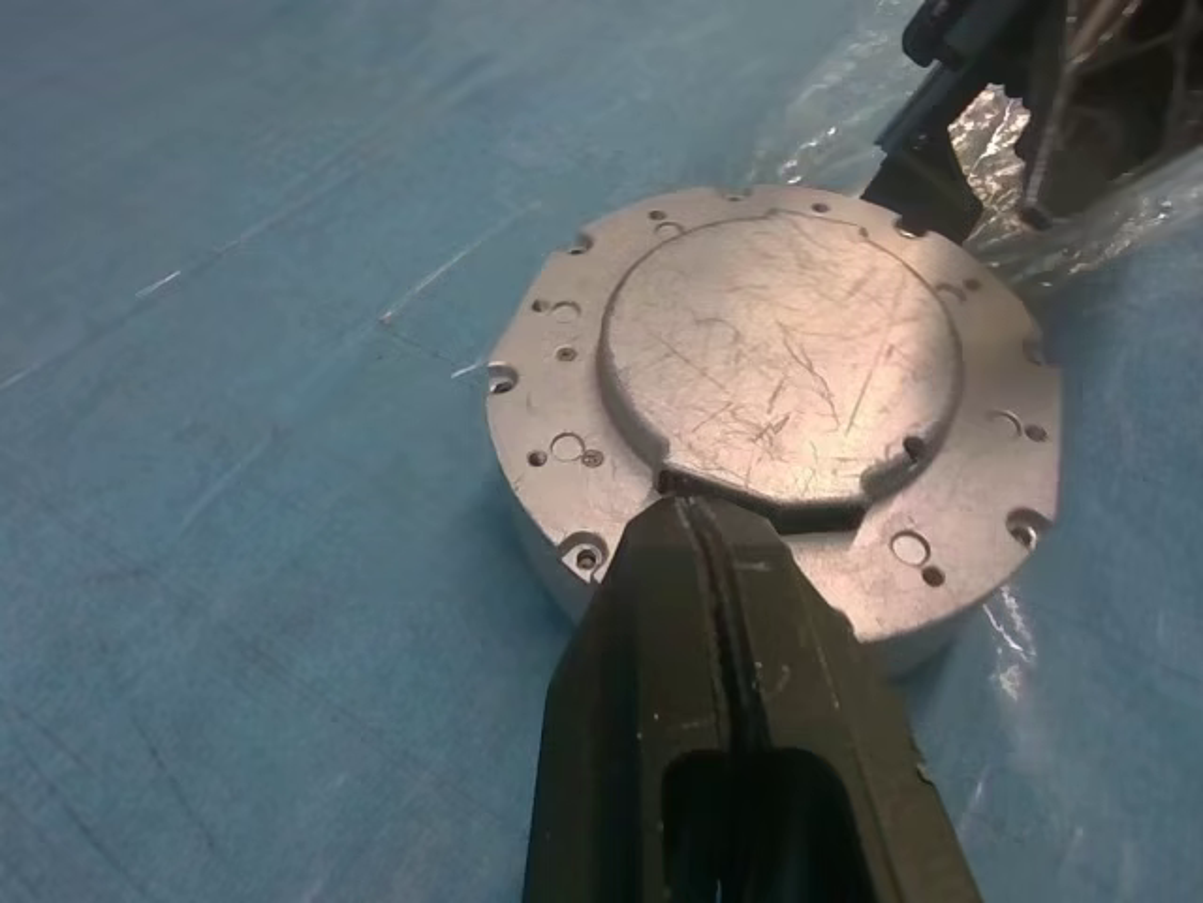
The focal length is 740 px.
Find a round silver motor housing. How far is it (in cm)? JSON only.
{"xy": [809, 362], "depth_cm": 11.8}
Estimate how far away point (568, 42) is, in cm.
27.2
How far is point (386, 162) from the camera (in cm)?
22.6
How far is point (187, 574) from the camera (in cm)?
14.2
